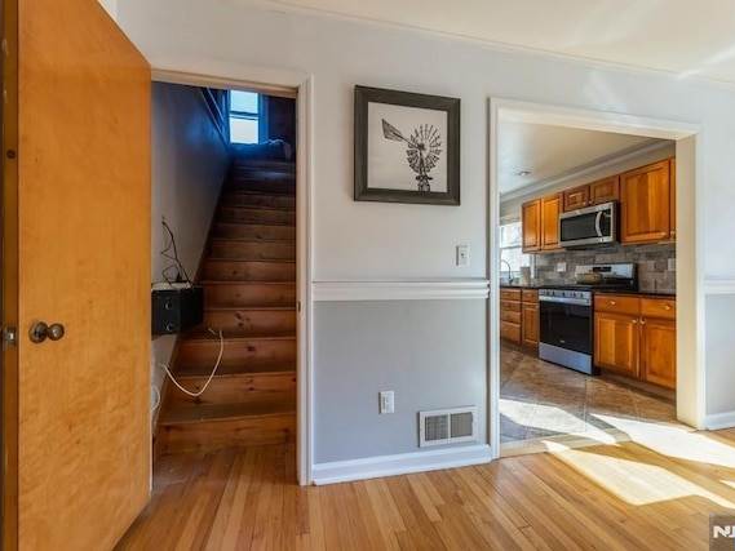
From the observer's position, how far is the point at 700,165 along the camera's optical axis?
2.43 metres

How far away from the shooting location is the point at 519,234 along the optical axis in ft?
19.2

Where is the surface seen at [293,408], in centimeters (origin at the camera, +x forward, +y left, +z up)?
(235, 44, -81)

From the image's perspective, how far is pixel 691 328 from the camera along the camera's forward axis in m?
2.46

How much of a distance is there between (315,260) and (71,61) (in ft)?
3.63

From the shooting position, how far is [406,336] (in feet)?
6.54

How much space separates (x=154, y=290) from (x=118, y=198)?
685 mm

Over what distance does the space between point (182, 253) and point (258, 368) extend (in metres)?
0.98

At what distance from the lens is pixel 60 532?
1168mm

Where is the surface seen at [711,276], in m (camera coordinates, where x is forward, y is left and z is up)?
(2.45, -2.25, -0.01)

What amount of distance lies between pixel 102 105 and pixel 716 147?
134 inches

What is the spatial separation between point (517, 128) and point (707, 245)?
1.62 metres

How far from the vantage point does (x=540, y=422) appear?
258 cm

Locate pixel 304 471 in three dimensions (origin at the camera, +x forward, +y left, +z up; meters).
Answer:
(1.86, 0.30, -0.94)

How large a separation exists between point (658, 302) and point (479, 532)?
8.62 ft

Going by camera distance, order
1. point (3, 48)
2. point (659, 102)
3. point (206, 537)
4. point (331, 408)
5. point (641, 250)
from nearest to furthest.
point (3, 48) < point (206, 537) < point (331, 408) < point (659, 102) < point (641, 250)

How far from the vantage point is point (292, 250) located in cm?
329

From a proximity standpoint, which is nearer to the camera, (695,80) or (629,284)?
(695,80)

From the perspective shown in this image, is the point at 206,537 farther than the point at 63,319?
Yes

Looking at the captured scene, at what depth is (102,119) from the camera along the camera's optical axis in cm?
137

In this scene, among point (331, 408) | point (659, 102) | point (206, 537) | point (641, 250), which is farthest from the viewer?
point (641, 250)

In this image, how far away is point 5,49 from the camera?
1.01 m

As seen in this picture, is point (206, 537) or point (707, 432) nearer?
point (206, 537)
